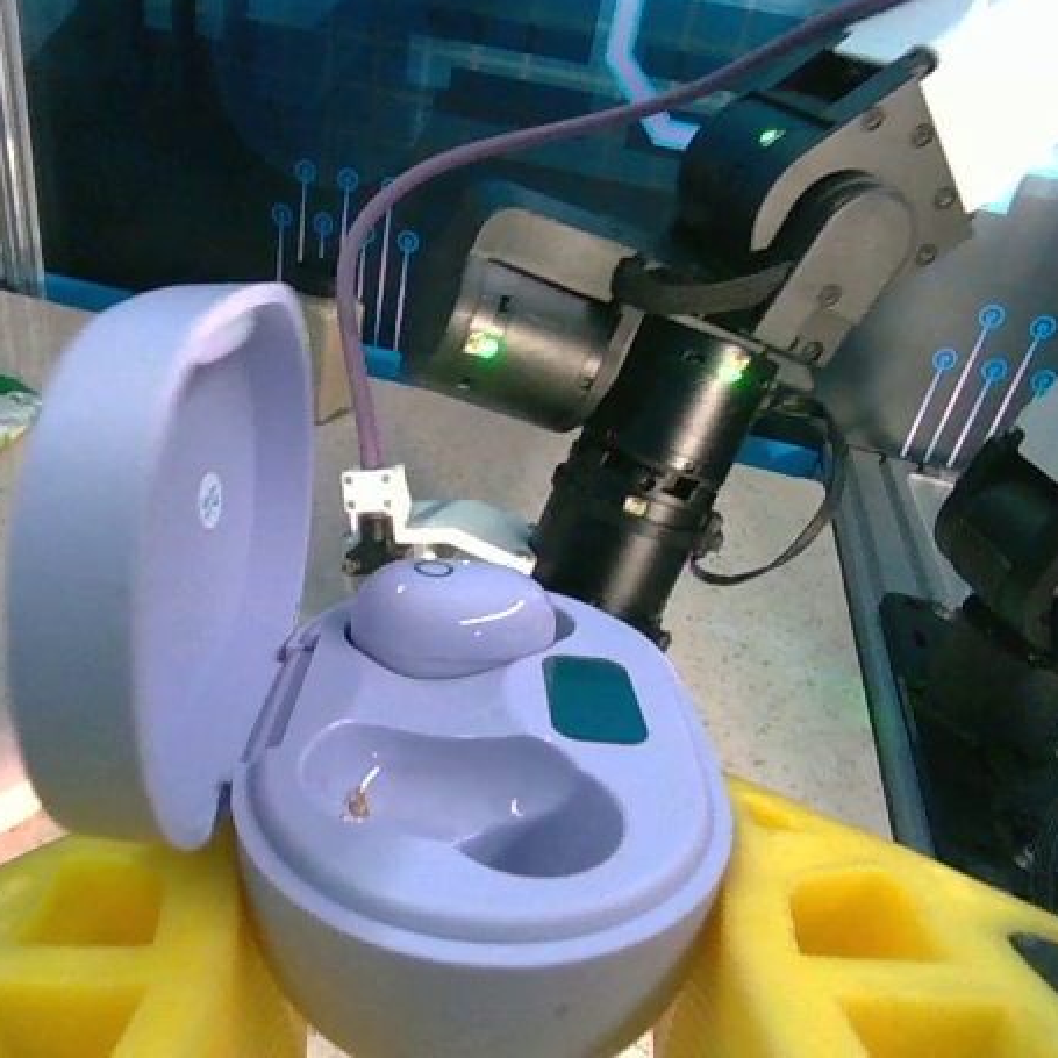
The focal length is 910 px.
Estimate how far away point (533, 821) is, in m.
0.070
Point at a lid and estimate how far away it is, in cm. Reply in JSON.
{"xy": [173, 552], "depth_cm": 7.2}
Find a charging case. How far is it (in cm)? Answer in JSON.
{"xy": [426, 796], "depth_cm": 7.2}
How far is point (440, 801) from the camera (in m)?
0.072
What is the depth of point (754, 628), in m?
0.509
